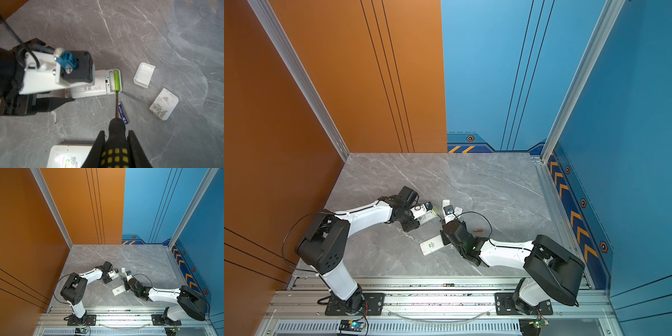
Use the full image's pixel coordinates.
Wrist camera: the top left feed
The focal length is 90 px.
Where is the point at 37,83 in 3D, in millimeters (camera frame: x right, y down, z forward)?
(-90, -1, 119)

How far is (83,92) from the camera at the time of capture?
0.209 meters

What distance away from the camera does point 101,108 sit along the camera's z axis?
0.211 meters

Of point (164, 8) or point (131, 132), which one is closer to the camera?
point (131, 132)

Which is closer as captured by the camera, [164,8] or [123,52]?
[123,52]

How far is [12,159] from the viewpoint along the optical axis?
20.3cm

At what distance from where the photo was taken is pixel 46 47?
0.154 metres

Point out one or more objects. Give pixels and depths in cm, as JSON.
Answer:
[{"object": "black-and-yellow-handled screwdriver", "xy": [116, 145], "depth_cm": 6.8}, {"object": "green battery", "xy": [116, 80], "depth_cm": 20.9}, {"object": "blue-labelled battery", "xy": [122, 112], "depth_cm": 19.2}]

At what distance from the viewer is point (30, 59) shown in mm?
109

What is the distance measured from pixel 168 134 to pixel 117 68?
17.0cm

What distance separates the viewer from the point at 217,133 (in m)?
0.162

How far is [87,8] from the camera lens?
358 millimetres

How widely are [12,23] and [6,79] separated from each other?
45.7 centimetres

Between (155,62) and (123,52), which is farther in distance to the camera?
(123,52)

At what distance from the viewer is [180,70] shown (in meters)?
0.214

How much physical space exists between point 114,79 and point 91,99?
7.0 centimetres

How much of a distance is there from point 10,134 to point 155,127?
0.314 metres

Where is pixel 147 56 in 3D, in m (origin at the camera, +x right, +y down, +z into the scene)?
(0.093, -0.068, 0.241)
